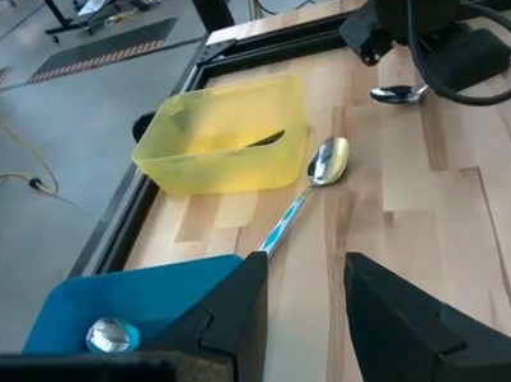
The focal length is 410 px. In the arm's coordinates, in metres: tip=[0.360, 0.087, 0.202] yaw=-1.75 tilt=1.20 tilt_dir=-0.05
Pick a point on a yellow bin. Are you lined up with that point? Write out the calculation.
Yellow bin: at (193, 155)
Where the gripper would land if it went straight down: below the image
Error right in the image ≈ -0.139 m
Error up in the image ≈ 0.279 m
Image right, in the arm's axes = (cos(yaw), sin(yaw)) = (cos(-1.75), sin(-1.75)) = (-0.178, -0.984)
Image up, in the arm's axes = (-sin(yaw), cos(yaw)) = (0.984, -0.178)
Move = error right × image right + error up × image up = -0.139 × (-0.178, -0.984) + 0.279 × (0.984, -0.178) = (0.299, 0.087) m
Target = tip + move = (0.360, 0.087) + (0.299, 0.087) = (0.659, 0.174) m
Length of the move = √(0.299² + 0.087²) = 0.311 m
Lined up (within 0.02 m)? 0.311 ≥ 0.02, so no
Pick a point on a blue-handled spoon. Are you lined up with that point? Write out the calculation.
Blue-handled spoon: at (329, 161)
Where the gripper would land if it went straight down: below the image
Error right in the image ≈ -0.007 m
Error up in the image ≈ 0.267 m
Image right, in the arm's axes = (cos(yaw), sin(yaw)) = (cos(-1.75), sin(-1.75)) = (-0.178, -0.984)
Image up, in the arm's axes = (-sin(yaw), cos(yaw)) = (0.984, -0.178)
Move = error right × image right + error up × image up = -0.007 × (-0.178, -0.984) + 0.267 × (0.984, -0.178) = (0.264, -0.041) m
Target = tip + move = (0.360, 0.087) + (0.264, -0.041) = (0.624, 0.046) m
Length of the move = √(0.264² + (-0.041)²) = 0.267 m
Lined up (within 0.02 m)? 0.267 ≥ 0.02, so no
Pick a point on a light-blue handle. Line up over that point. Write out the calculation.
Light-blue handle: at (275, 236)
Where the gripper would land if it went straight down: below the image
Error right in the image ≈ -0.069 m
Error up in the image ≈ 0.191 m
Image right, in the arm's axes = (cos(yaw), sin(yaw)) = (cos(-1.75), sin(-1.75)) = (-0.178, -0.984)
Image up, in the arm's axes = (-sin(yaw), cos(yaw)) = (0.984, -0.178)
Move = error right × image right + error up × image up = -0.069 × (-0.178, -0.984) + 0.191 × (0.984, -0.178) = (0.200, 0.034) m
Target = tip + move = (0.360, 0.087) + (0.200, 0.034) = (0.560, 0.121) m
Length of the move = √(0.200² + 0.034²) = 0.203 m
Lined up before moving (within 0.02 m)? 0.203 ≥ 0.02, so no
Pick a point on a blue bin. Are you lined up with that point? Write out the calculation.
Blue bin: at (145, 296)
Where the gripper would land if it went straight down: below the image
Error right in the image ≈ -0.183 m
Error up in the image ≈ 0.139 m
Image right, in the arm's axes = (cos(yaw), sin(yaw)) = (cos(-1.75), sin(-1.75)) = (-0.178, -0.984)
Image up, in the arm's axes = (-sin(yaw), cos(yaw)) = (0.984, -0.178)
Move = error right × image right + error up × image up = -0.183 × (-0.178, -0.984) + 0.139 × (0.984, -0.178) = (0.169, 0.155) m
Target = tip + move = (0.360, 0.087) + (0.169, 0.155) = (0.529, 0.242) m
Length of the move = √(0.169² + 0.155²) = 0.229 m
Lined up (within 0.02 m)? 0.229 ≥ 0.02, so no
